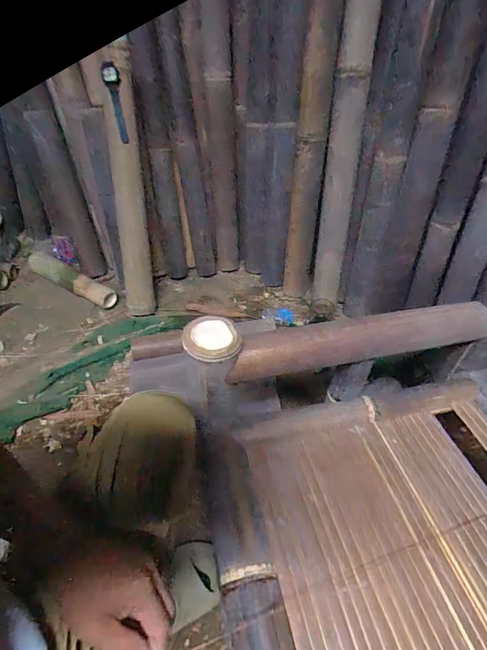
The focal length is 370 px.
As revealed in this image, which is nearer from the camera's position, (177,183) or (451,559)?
(451,559)

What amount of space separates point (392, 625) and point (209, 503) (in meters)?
0.232

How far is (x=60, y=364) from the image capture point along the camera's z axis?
95.5 cm

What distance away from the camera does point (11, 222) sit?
3.874 ft

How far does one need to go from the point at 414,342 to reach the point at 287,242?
716 millimetres

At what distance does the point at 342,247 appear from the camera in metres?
1.045

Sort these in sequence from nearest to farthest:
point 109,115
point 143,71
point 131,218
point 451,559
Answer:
point 451,559 → point 143,71 → point 109,115 → point 131,218

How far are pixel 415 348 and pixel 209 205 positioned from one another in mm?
745

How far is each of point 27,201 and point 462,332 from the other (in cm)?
124.8

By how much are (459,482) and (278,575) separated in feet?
0.890

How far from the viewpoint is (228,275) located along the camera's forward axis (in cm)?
122.8

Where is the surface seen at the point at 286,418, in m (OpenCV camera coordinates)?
(0.064, 0.138, 0.538)

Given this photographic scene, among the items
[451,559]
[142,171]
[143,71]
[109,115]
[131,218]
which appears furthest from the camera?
[131,218]

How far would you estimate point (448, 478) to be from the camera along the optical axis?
1.606 feet

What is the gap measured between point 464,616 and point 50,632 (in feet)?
1.390

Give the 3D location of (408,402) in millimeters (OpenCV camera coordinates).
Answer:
(260, 121, 574)

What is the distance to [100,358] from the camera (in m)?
0.961

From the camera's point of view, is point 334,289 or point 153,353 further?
point 334,289

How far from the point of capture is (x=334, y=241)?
1.039 m

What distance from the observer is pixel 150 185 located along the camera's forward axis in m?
1.008

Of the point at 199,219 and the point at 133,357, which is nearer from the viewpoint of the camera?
the point at 133,357

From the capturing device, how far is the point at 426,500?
0.470 m

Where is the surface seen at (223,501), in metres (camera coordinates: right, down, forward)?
(-0.026, 0.227, 0.470)
